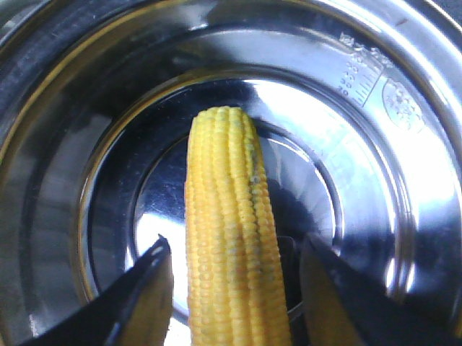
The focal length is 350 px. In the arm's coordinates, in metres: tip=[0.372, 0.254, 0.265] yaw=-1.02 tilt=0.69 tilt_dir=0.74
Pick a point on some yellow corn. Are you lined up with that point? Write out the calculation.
Yellow corn: at (228, 238)
Where the gripper would land if lowered vertically: (251, 265)
Gap right in the picture ≈ -0.010 m
Gap up in the picture ≈ 0.013 m
Picture right, in the arm's axes = (cos(yaw), sin(yaw)) = (cos(-1.02), sin(-1.02)) = (0.523, -0.852)
Picture up, in the arm's axes = (-sin(yaw), cos(yaw)) = (0.852, 0.523)
Move = gap right · picture right + gap up · picture up = -0.010 · (0.523, -0.852) + 0.013 · (0.852, 0.523) = (0.006, 0.015) m
Goal = tip + move = (0.372, 0.254) + (0.006, 0.015) = (0.378, 0.269) m
Length of the move = √(0.006² + 0.015²) = 0.016 m
Lined up (within 0.02 m)? 0.016 < 0.02, so yes
